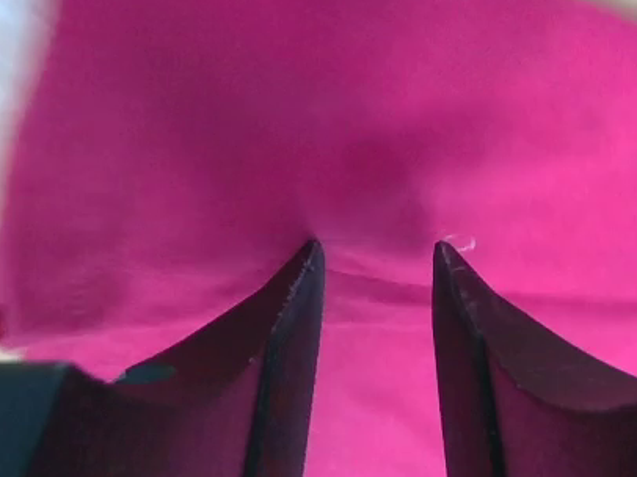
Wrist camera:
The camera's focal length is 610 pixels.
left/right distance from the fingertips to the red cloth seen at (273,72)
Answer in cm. 2.0 centimeters to the left
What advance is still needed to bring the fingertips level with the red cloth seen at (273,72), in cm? Roughly 1.0 centimeters
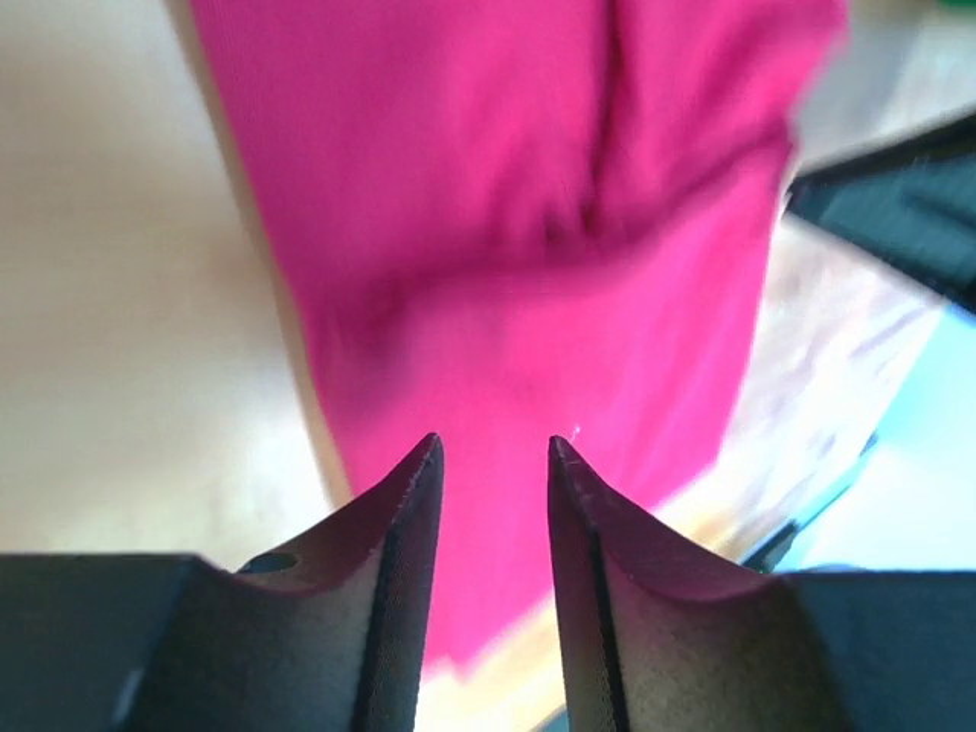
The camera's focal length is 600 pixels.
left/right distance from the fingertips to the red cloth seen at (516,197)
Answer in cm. 0.6 centimeters to the right
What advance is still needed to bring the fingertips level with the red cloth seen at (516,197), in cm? Roughly 5.5 centimeters
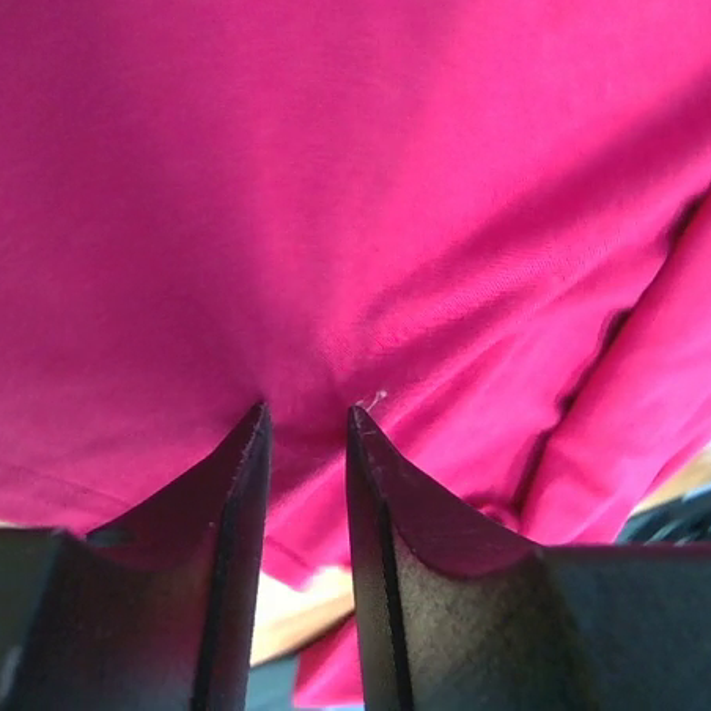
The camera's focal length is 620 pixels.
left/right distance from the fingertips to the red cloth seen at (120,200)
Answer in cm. 3.2 centimeters to the left
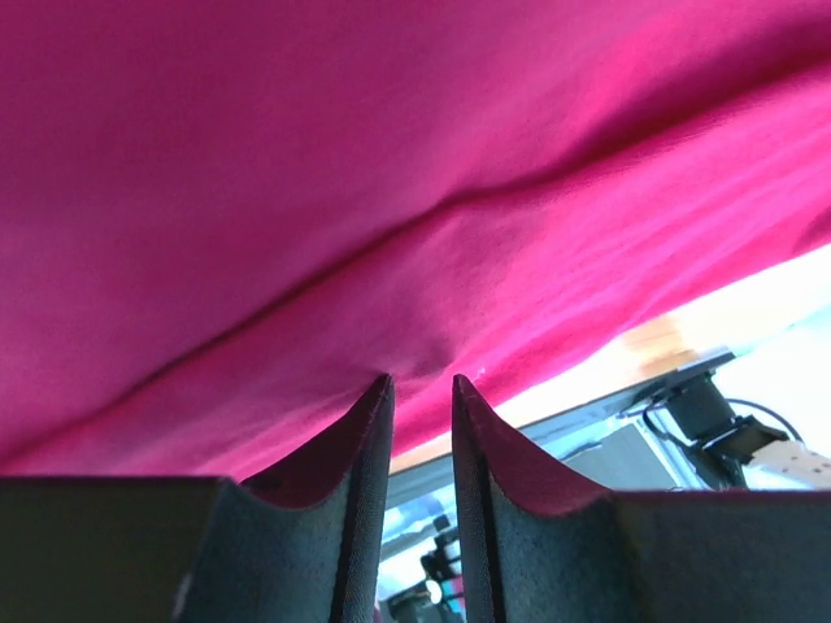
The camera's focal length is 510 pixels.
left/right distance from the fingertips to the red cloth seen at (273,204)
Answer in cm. 2.3 centimeters to the left
